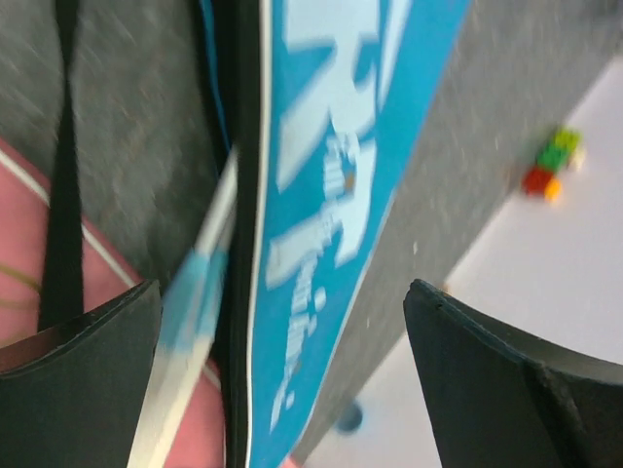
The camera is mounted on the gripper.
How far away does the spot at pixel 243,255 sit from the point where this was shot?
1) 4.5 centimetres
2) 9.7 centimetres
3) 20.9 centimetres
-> 3
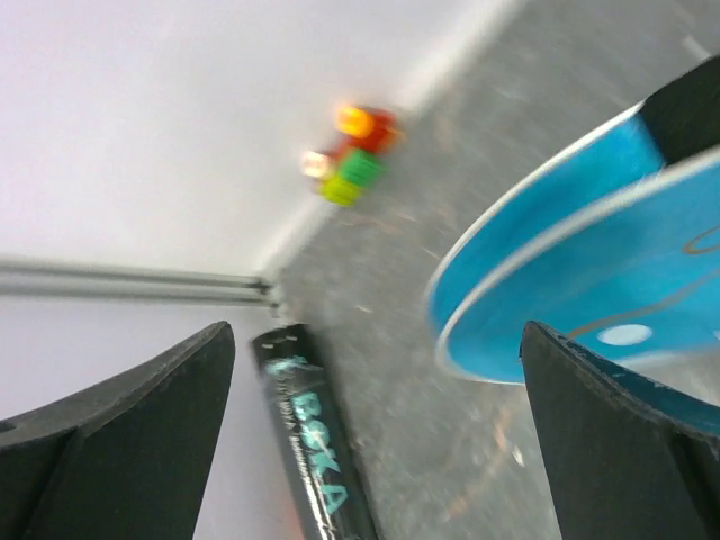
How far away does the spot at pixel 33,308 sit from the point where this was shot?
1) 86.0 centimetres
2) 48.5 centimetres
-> 2
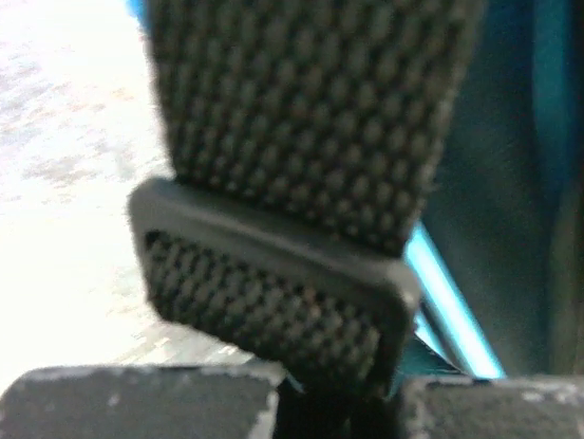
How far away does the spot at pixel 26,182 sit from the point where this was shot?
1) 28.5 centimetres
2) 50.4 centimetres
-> 1
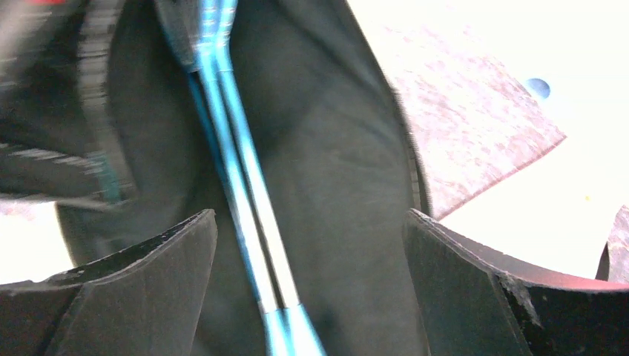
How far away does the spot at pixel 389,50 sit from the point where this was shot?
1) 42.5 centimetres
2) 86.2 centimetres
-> 1
